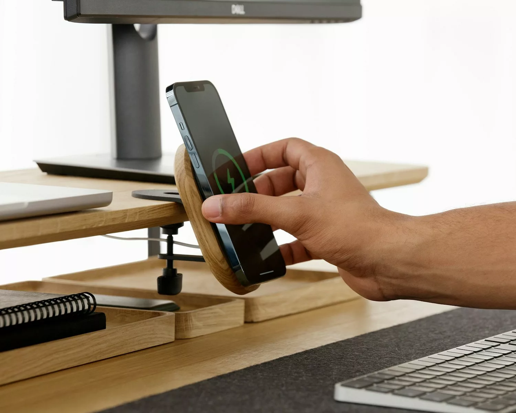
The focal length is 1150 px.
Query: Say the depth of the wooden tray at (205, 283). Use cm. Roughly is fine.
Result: About 94 cm.
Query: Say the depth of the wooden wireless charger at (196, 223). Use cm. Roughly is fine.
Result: About 76 cm.
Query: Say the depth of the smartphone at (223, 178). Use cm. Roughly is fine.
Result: About 79 cm.
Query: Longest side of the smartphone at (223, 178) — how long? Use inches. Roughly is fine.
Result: About 6 in.
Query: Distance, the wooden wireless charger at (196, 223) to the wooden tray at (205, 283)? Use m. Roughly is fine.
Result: About 0.19 m.
